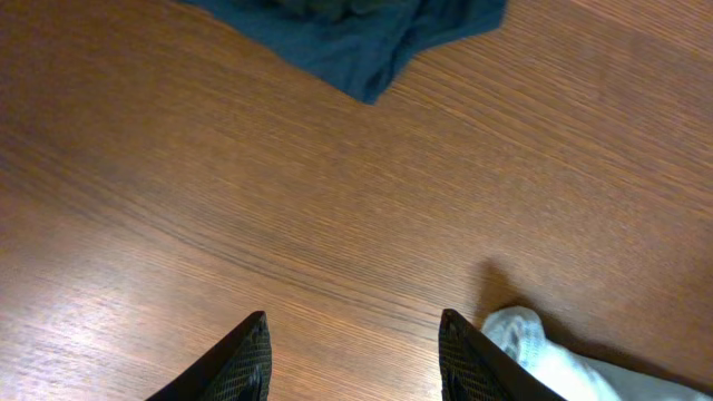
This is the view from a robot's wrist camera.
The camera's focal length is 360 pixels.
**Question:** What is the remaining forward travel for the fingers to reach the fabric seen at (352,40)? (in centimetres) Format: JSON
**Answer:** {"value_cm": 16.5}

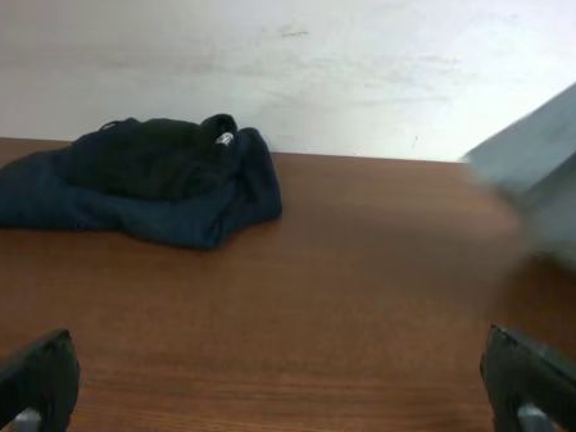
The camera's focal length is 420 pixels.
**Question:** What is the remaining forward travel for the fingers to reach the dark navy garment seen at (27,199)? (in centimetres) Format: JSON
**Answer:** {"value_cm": 29.8}

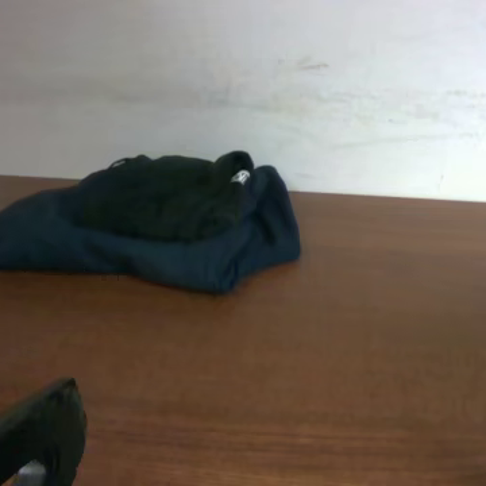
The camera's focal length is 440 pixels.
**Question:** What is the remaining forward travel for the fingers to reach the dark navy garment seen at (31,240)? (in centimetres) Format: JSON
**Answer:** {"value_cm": 29.9}

